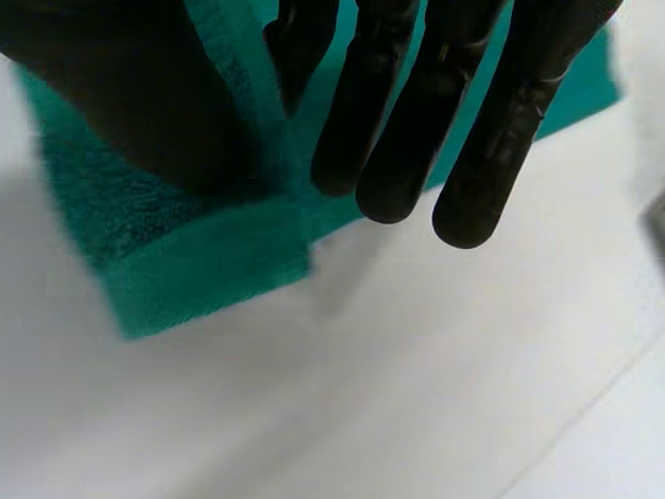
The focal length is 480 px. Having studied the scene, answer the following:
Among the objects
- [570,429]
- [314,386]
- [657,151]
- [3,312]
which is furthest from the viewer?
[657,151]

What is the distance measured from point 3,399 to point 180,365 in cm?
5.7

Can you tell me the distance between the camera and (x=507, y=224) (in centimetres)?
24.6

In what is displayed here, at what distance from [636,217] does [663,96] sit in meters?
0.105

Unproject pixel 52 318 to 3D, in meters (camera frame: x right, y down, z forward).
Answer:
(-0.098, 0.024, 0.165)

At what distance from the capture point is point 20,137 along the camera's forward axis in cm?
17.1

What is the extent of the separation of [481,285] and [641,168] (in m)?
0.156

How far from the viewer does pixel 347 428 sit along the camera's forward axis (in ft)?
0.645

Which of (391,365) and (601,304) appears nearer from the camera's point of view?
(391,365)

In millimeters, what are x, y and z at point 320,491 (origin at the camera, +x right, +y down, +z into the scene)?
(-5, 94, 189)

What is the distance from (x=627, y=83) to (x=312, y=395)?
0.938ft

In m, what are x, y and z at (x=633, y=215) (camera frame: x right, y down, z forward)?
(0.180, -0.021, 0.291)

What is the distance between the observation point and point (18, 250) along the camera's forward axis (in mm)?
164

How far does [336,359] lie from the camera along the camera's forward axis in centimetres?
19.7

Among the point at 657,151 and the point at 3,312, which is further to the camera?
the point at 657,151

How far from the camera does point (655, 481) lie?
10.51 inches

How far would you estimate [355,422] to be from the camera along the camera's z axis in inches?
7.81

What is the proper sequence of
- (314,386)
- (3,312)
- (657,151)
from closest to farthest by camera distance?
(3,312) → (314,386) → (657,151)

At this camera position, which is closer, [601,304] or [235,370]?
[235,370]

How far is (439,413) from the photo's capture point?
214 mm

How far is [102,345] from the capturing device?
16.9 cm

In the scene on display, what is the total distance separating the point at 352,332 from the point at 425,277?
45 mm

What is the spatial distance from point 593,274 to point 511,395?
3.44 inches
